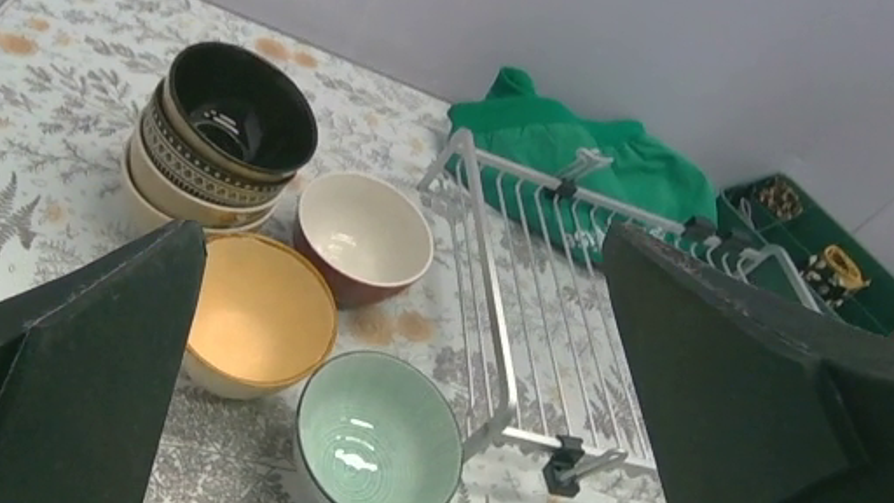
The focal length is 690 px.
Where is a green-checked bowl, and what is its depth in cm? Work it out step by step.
Location: (378, 439)
Edges: (295, 442), (460, 442)
Span in pixels = 460 - 295 = 165 px
True span ~ 10.7 cm
Distance from the camera = focal length * true span / span in pixels = 690 * 10.7 / 165 = 44.7 cm
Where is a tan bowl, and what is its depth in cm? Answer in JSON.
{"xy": [266, 323], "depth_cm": 48.6}
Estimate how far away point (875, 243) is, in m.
0.998
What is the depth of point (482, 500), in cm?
48.4
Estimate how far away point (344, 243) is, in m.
0.586
